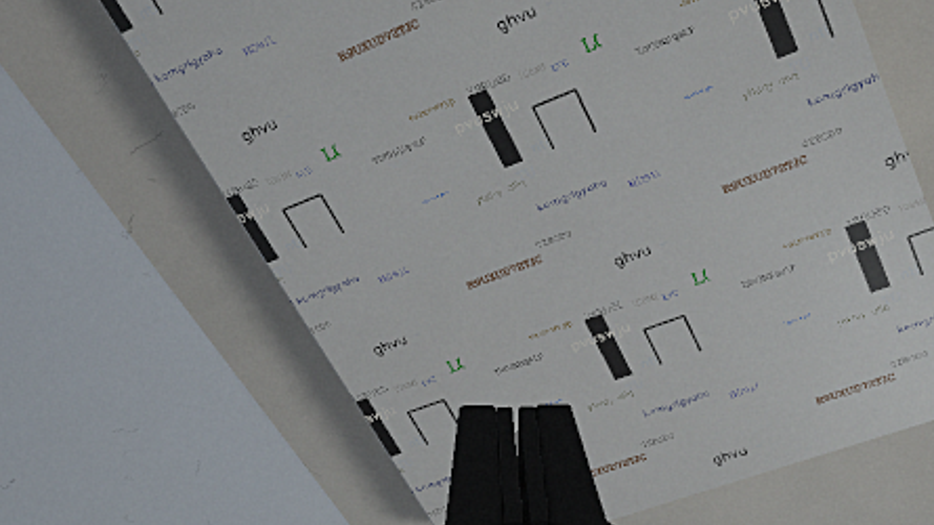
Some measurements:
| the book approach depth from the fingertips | 10.3 cm. |
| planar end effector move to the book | 1.0 cm right, 1.6 cm up. |
